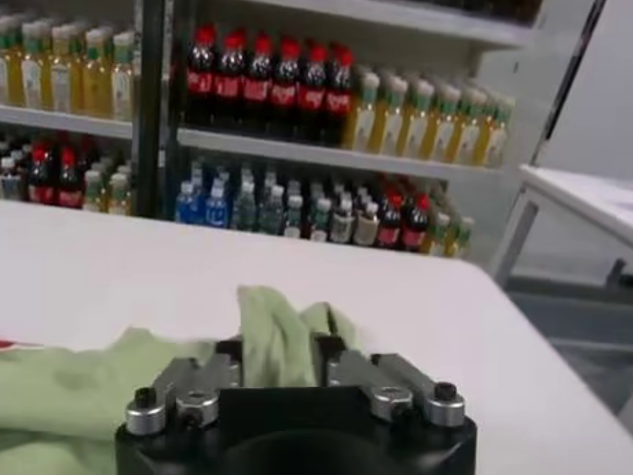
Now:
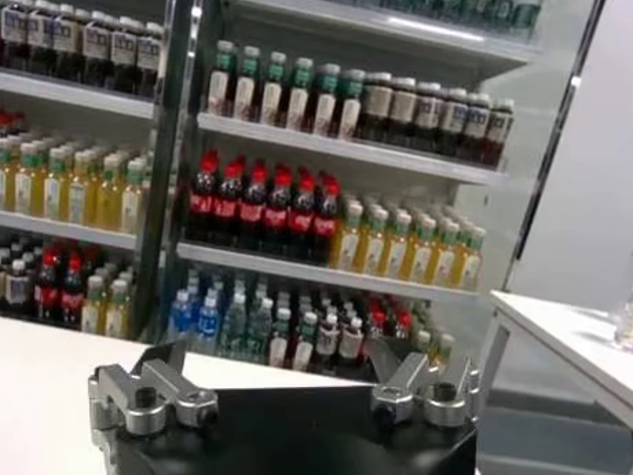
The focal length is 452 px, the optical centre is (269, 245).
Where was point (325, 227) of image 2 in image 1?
[339, 104]
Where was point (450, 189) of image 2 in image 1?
[473, 59]
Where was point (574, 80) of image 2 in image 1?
out of view
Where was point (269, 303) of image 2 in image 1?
[279, 191]
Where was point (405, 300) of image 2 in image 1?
[422, 183]
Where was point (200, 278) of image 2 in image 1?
[204, 169]
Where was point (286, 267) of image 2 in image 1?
[297, 151]
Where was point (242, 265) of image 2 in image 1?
[249, 150]
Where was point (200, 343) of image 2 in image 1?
hidden
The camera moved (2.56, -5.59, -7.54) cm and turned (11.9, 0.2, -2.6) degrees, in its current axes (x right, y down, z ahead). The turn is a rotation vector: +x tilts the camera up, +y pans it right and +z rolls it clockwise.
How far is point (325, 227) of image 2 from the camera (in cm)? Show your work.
In image 1: (339, 104)
Lens distortion: small
With the camera's turn undone = (339, 104) rotated by (-11.9, -0.2, 2.6) degrees = (339, 205)
Disparity in y = 205 - 227 = -22 px
Pixels from centre = 205 - 245 = -40 px
Depth = (focal length · move down - pixels from centre · move ahead) / disparity = (452 · (-5.59) - (-40) · (-7.54)) / (-22) = (-2526.68 - 301.6) / (-22) = -2828.28 / (-22) = 128.6 cm
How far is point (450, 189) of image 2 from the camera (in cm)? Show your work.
In image 1: (473, 59)
Lens distortion: small
With the camera's turn undone = (473, 59) rotated by (-11.9, -0.2, 2.6) degrees = (465, 170)
Disparity in y = 170 - 189 = -19 px
Pixels from centre = 170 - 245 = -75 px
Depth = (focal length · move down - pixels from centre · move ahead) / disparity = (452 · (-5.59) - (-75) · (-7.54)) / (-19) = (-2526.68 - 565.5) / (-19) = -3092.18 / (-19) = 162.7 cm
